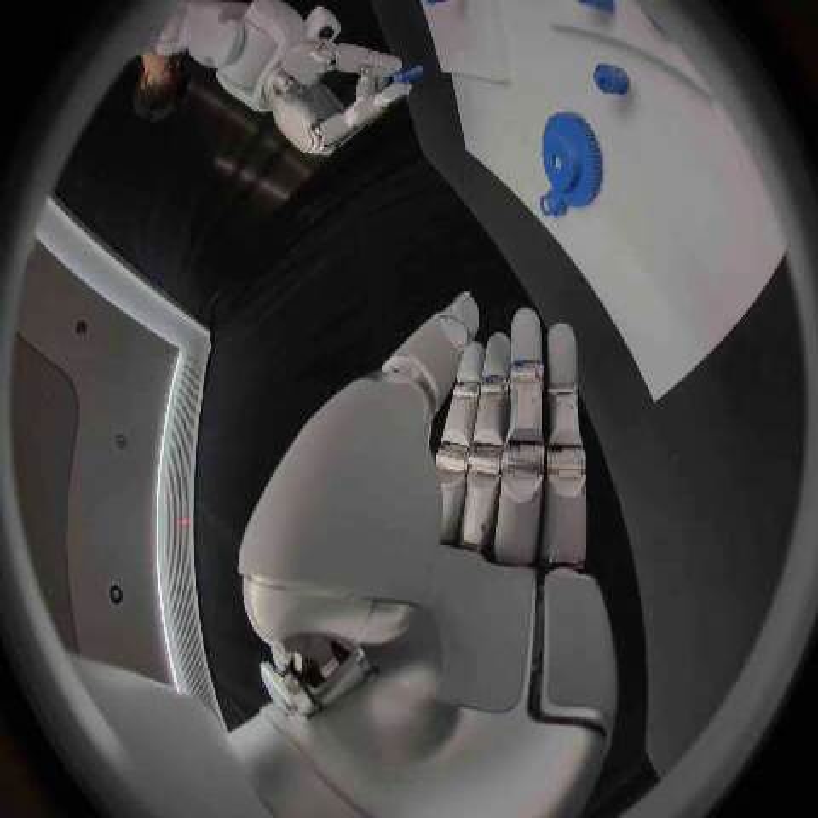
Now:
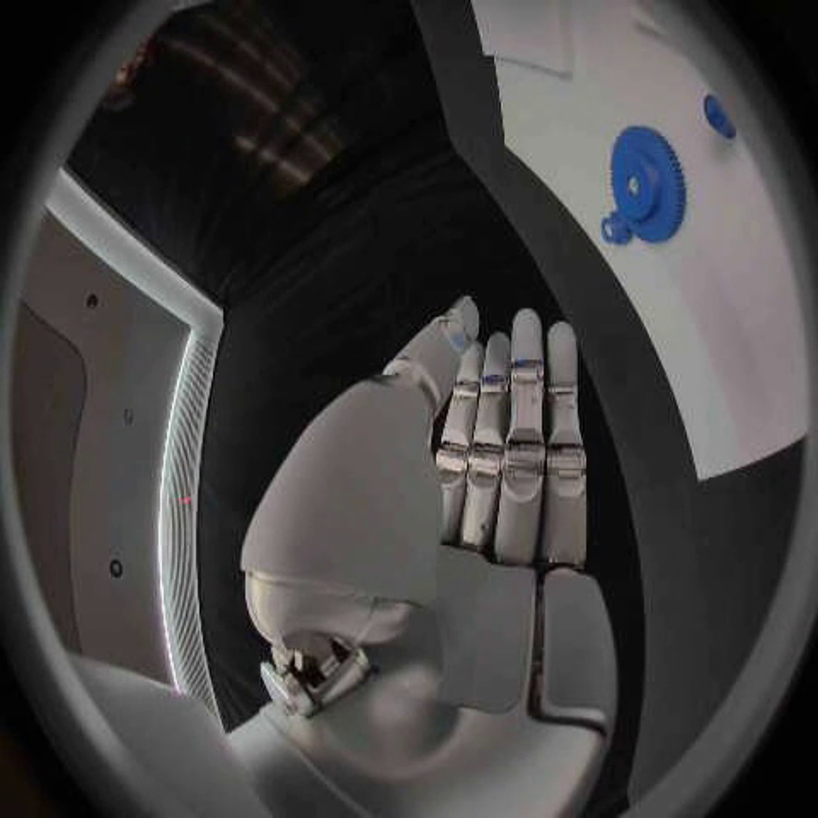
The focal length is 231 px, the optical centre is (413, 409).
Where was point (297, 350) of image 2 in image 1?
[285, 362]
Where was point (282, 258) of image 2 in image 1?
[265, 275]
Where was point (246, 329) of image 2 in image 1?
[233, 347]
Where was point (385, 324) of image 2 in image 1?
[368, 328]
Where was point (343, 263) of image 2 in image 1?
[325, 275]
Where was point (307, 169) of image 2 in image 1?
[287, 187]
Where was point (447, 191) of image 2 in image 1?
[421, 198]
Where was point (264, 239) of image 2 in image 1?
[248, 258]
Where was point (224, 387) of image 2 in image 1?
[214, 406]
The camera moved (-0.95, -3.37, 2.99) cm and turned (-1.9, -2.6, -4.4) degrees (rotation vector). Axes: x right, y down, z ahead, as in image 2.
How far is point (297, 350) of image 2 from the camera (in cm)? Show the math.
Same point in image 1: (285, 362)
Lens distortion: too large to triangulate
Depth ≈ 88.7 cm
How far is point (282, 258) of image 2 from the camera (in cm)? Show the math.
Same point in image 1: (265, 275)
Lens distortion: too large to triangulate
Depth ≈ 111.2 cm
